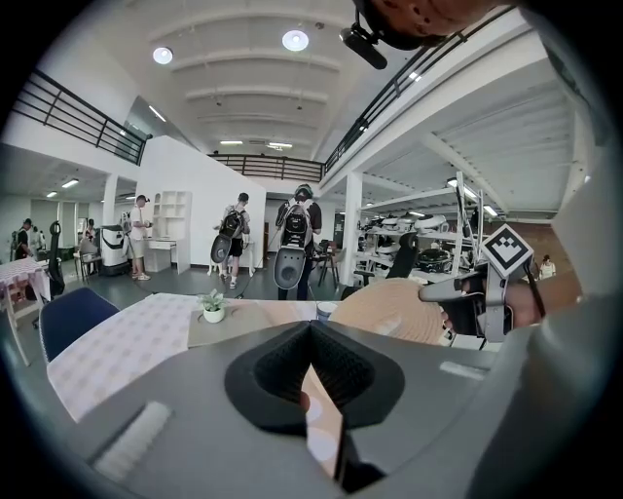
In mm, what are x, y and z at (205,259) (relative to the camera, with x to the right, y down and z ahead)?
(-2643, 275, 3206)

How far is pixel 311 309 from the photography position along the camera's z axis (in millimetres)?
614

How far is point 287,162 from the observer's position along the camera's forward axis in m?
4.845

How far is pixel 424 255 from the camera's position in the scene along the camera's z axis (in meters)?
1.411

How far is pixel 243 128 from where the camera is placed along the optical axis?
17.965 ft

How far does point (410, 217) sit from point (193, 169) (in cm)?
461.4

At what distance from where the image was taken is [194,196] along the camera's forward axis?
9.549 ft

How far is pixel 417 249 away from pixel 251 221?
332.4 centimetres

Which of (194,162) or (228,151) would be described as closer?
(194,162)

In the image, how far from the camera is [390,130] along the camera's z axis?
154.3cm

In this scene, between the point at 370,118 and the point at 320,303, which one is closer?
the point at 320,303

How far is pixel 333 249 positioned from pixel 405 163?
4.518 m

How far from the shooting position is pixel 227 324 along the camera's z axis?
367mm

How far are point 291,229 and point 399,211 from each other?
2096mm

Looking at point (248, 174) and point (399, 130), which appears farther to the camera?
point (248, 174)

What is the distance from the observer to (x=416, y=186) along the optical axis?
11.582ft

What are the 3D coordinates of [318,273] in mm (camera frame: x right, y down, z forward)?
(181, 647, 3811)

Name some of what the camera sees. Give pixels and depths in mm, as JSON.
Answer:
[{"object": "mat", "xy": [389, 310], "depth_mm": 243}]
